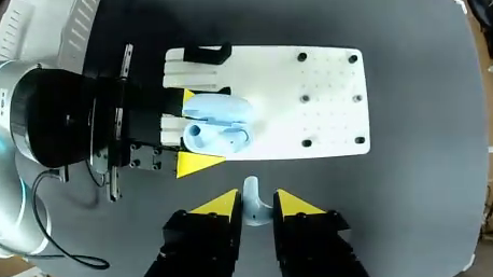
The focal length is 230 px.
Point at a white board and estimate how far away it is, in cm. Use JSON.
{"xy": [310, 102], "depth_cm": 31.2}
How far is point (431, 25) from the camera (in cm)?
35.9
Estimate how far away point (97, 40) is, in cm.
31.3
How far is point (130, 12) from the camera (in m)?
0.32
